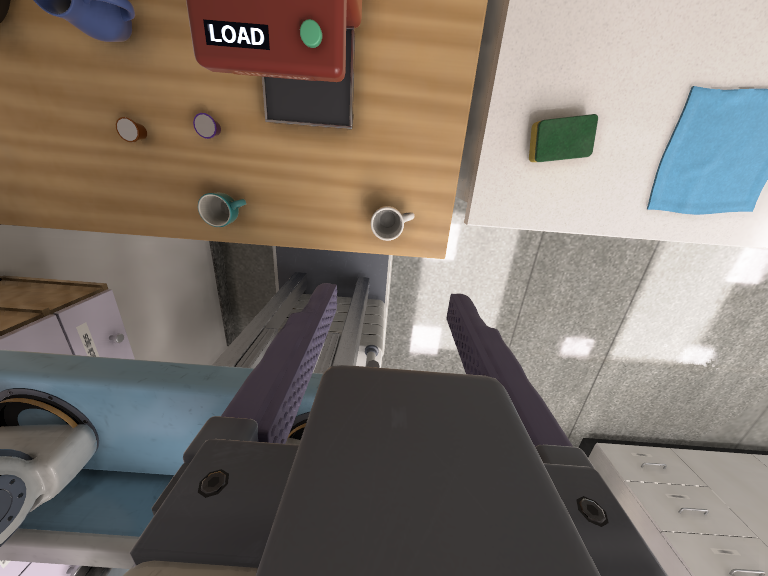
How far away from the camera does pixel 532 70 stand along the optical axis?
474 mm

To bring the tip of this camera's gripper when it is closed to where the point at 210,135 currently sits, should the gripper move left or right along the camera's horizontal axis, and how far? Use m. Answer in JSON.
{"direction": "left", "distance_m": 0.311}

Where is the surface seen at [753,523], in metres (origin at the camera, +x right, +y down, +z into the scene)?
(1.960, 1.249, 1.524)

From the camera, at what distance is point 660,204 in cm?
54.7

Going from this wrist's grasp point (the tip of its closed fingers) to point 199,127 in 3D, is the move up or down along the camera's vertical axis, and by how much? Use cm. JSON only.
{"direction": "up", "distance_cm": 28.9}

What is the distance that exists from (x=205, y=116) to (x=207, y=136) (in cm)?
3.1

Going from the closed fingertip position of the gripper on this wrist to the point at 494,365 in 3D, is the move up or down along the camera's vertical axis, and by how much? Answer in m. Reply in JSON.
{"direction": "down", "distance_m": 0.020}

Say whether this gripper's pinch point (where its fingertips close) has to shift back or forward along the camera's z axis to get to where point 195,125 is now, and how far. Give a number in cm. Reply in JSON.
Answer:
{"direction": "forward", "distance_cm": 33.3}

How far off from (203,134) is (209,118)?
3.0 centimetres

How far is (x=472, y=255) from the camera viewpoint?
1.538 metres

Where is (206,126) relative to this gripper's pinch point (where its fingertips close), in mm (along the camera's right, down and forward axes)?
(-315, -290, 333)

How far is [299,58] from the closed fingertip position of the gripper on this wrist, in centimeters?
32.0

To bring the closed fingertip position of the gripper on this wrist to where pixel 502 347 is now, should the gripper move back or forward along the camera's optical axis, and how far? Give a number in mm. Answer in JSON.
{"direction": "back", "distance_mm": 53}

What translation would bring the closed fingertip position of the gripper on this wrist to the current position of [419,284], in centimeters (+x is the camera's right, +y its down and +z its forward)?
(19.4, -2.8, 144.3)

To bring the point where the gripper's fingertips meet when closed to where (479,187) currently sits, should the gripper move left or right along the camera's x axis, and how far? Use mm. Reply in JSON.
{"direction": "right", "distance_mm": 177}

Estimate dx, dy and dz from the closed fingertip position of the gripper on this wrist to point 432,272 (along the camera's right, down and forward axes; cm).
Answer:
(26.2, -9.3, 141.3)

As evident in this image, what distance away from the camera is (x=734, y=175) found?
52.6 centimetres

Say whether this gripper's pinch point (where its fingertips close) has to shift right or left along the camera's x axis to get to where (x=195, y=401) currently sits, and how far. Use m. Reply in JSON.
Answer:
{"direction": "left", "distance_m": 0.236}

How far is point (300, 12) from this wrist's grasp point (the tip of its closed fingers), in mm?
343

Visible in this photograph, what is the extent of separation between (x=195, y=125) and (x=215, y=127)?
0.035 metres
